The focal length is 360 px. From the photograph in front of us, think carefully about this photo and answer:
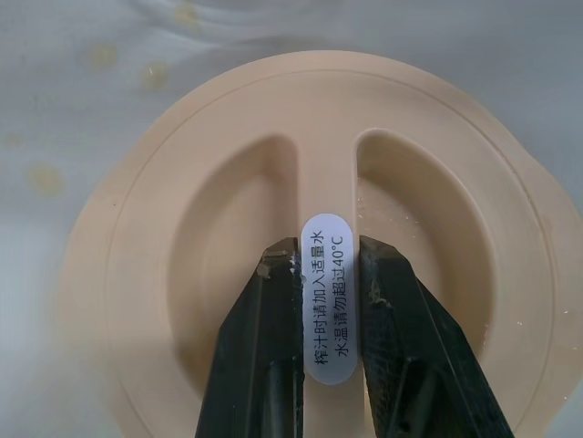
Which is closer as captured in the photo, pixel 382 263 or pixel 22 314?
pixel 382 263

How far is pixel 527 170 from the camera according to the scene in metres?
0.100

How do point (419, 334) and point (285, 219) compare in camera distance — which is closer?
point (419, 334)

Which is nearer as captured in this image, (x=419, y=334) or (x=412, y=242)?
(x=419, y=334)

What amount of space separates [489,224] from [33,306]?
136mm

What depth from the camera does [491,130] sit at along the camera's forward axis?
4.07 inches

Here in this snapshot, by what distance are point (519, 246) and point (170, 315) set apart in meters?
0.093

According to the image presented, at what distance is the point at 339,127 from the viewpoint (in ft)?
0.337

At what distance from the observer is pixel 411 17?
126 mm

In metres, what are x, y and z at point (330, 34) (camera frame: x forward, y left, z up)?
(0.126, -0.014, 0.066)

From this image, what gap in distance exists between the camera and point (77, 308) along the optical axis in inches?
3.67

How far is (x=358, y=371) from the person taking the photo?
0.278 feet

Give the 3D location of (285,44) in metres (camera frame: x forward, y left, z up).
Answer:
(0.125, 0.002, 0.062)

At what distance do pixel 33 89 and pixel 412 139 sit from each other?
12.5cm

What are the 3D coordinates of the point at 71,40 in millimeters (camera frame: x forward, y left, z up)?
(123, 76, 62)

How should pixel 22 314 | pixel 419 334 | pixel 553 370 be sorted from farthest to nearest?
pixel 22 314 → pixel 553 370 → pixel 419 334

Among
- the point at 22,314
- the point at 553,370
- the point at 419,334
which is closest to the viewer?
the point at 419,334

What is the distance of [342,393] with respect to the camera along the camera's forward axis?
0.278 feet

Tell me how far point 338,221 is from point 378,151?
1.14 inches

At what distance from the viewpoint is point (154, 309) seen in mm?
92

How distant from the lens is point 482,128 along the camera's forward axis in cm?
10.4

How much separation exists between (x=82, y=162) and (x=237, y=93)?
5.7cm

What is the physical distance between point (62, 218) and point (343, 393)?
3.95 inches
